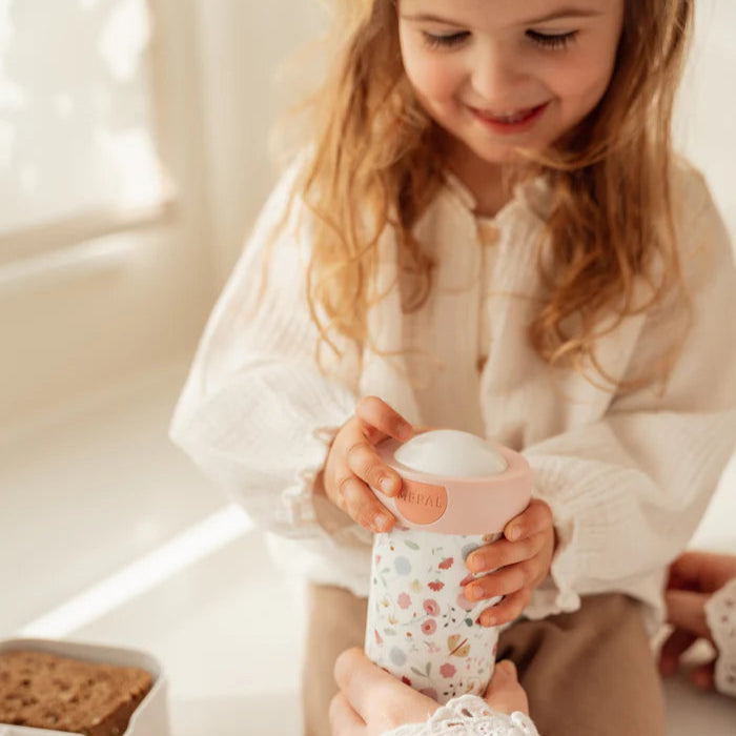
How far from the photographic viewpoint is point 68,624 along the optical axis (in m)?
1.12

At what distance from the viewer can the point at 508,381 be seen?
999mm

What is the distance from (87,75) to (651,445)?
94cm

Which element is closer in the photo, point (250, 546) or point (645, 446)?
point (645, 446)

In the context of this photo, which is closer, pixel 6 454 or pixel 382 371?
pixel 382 371

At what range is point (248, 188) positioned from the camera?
5.96 ft

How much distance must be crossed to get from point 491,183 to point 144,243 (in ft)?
2.62

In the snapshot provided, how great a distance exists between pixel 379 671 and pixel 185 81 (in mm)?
1161

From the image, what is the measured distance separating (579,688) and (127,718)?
0.34 metres

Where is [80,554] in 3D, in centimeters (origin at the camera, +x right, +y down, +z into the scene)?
(-31, 20, 125)

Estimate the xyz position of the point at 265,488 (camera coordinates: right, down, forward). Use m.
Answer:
(-0.08, 0.10, 0.92)

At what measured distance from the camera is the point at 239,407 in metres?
0.96

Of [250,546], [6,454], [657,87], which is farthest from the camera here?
[6,454]

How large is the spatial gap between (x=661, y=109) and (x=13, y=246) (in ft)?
2.93

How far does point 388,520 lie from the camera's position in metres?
0.73

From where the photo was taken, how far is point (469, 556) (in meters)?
0.72

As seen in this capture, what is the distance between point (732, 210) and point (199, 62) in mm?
830

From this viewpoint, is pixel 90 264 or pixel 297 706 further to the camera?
pixel 90 264

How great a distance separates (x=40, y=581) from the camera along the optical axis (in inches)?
47.2

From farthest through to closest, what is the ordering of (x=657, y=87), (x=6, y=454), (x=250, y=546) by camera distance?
(x=6, y=454), (x=250, y=546), (x=657, y=87)

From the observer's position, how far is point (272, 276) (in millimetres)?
1043

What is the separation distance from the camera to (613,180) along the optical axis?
975mm

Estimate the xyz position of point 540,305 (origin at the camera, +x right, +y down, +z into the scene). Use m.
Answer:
(0.15, -0.05, 1.01)
